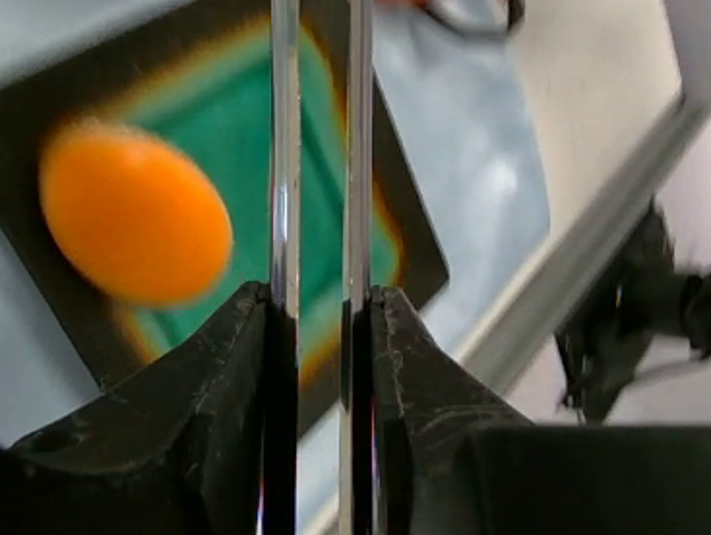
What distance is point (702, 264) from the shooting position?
776mm

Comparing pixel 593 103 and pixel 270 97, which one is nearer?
pixel 270 97

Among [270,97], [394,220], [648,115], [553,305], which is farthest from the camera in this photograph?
[648,115]

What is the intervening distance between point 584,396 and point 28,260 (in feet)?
1.503

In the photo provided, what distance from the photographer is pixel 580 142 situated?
0.594 m

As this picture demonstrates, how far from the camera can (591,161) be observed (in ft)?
1.998

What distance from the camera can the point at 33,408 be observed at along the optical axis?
301 mm

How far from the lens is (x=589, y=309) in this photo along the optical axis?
0.607m

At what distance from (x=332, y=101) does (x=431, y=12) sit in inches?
3.55

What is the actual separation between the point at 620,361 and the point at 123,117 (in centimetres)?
48.0

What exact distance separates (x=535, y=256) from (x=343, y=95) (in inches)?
9.12

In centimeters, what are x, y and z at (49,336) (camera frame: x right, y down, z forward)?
(-12.1, 2.7, 30.3)

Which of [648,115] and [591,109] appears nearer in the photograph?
[591,109]

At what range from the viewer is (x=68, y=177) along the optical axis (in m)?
0.257

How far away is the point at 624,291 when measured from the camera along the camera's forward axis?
62.3 cm

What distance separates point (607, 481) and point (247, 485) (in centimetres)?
9.6

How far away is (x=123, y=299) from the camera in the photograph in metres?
0.310

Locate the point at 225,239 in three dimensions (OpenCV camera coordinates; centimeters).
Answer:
(-5.1, -1.1, 30.1)

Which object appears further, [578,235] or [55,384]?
[578,235]

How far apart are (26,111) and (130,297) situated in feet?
0.257

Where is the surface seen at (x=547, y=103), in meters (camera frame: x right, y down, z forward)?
(0.142, -0.122, 0.558)

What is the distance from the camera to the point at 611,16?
624 mm

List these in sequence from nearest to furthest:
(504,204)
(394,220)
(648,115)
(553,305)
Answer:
(394,220)
(504,204)
(553,305)
(648,115)
